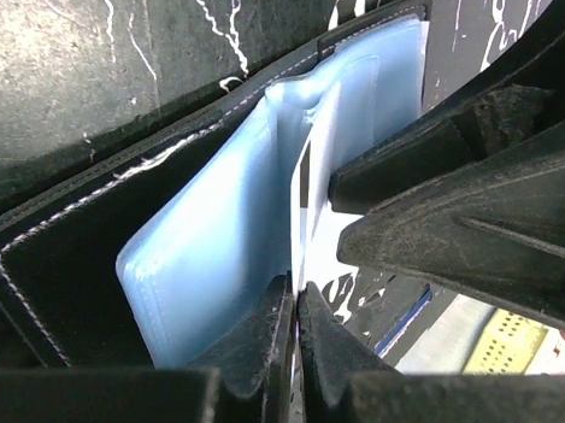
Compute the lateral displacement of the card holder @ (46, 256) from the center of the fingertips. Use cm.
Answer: That's 4.8 centimetres left.
